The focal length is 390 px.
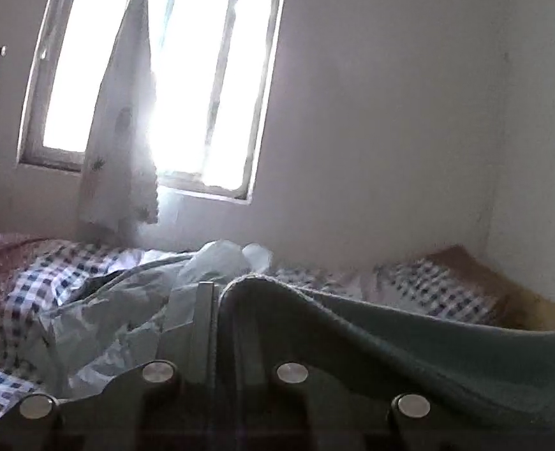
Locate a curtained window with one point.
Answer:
(163, 71)

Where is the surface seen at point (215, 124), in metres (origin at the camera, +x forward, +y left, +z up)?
(1.506, 0.240, 0.401)

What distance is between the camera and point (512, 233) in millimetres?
1526

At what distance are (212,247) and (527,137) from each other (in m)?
1.446

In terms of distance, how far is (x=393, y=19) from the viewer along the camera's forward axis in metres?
1.456

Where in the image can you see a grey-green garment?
(450, 358)

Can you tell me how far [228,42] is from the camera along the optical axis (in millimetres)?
1444

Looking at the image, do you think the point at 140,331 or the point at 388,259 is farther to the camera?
the point at 388,259

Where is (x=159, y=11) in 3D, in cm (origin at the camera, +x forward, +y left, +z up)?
(130.4, 43.8, 82.5)

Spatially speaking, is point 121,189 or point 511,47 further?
point 511,47

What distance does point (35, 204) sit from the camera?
4.309 ft

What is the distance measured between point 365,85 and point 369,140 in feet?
0.726

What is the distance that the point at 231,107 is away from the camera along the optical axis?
1.508 m

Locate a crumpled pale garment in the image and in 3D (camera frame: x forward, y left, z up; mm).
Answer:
[131,313], at (890, 347, -219)

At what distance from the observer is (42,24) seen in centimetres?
119.1

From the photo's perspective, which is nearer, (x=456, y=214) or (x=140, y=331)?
(x=140, y=331)

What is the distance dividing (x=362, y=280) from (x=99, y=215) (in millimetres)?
968

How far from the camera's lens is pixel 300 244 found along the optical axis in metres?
1.534

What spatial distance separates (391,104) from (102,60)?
46.53 inches

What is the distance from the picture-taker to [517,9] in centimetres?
149.3
